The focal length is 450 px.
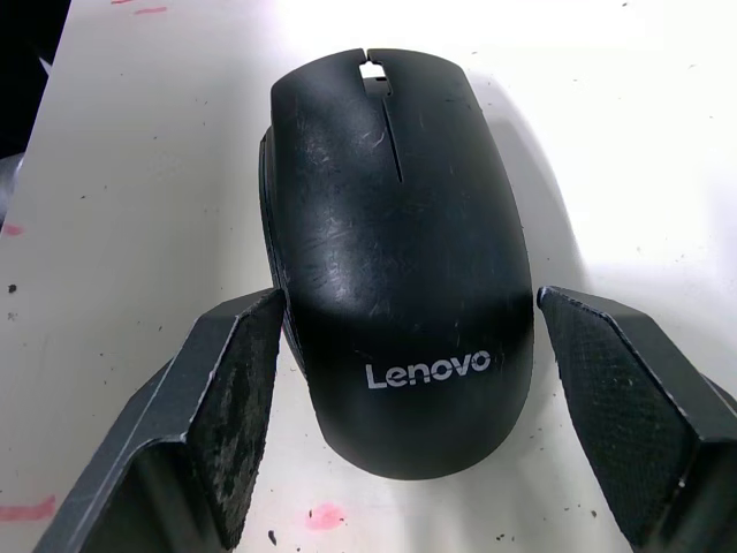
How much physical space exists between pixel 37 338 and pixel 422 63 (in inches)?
5.86

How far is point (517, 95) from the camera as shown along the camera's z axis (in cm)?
14.9

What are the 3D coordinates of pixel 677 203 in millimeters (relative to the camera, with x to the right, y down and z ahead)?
(88, -20, 125)

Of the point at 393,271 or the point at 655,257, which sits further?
the point at 655,257

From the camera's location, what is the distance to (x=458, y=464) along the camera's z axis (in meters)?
0.10

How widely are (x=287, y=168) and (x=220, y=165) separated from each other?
0.177 ft

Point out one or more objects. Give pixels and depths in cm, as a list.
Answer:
- mouse cover (399, 278): 9.7 cm

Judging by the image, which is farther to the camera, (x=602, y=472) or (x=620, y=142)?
(x=620, y=142)

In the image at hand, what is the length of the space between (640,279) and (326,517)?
0.10 m

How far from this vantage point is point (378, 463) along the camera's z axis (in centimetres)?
9.9

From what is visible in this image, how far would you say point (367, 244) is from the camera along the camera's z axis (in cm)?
10.0

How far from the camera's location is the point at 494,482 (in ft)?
0.35

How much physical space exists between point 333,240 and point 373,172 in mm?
20

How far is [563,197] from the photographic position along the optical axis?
0.13 meters

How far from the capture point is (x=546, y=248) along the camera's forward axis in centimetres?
12.8

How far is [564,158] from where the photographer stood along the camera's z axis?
0.14 metres

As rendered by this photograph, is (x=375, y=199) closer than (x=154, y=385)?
No

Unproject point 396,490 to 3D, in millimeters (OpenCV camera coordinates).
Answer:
(7, 54, 112)
